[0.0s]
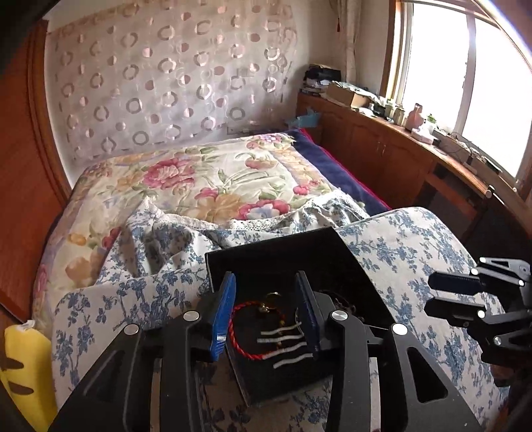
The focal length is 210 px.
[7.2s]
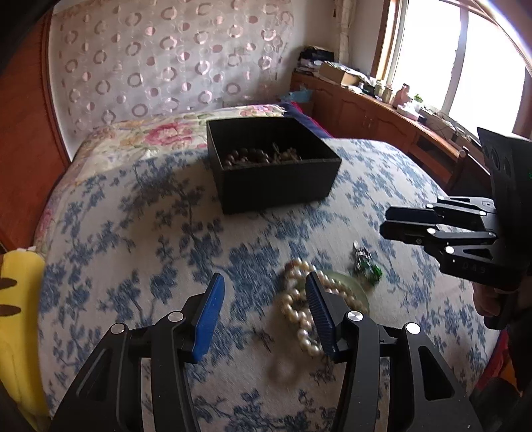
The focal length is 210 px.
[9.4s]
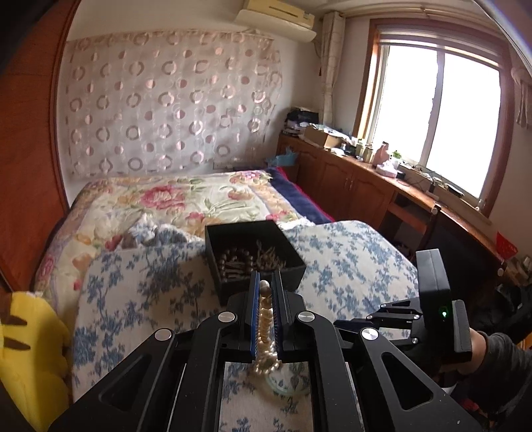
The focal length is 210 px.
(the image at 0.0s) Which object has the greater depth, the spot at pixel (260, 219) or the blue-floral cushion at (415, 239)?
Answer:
the spot at pixel (260, 219)
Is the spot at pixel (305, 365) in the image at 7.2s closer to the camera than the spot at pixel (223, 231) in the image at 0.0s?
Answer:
yep
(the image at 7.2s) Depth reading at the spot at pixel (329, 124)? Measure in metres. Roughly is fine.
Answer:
1.61 meters
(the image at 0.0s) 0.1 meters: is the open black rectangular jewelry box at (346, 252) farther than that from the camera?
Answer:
yep
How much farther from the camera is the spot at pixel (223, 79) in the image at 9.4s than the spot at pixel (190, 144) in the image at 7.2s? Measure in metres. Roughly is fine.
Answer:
0.75 meters
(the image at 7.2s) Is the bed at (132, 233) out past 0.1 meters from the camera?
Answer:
yep
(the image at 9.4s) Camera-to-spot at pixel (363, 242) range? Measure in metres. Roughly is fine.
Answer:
0.47 meters
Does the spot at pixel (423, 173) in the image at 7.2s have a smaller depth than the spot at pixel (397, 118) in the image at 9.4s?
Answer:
yep
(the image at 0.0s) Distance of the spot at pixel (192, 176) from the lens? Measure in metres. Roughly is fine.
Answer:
0.88 meters
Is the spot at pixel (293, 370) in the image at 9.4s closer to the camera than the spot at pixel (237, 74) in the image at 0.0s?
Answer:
yep
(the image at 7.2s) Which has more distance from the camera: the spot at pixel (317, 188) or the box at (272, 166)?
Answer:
the spot at pixel (317, 188)
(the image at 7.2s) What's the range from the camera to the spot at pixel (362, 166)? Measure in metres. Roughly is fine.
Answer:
0.31 meters
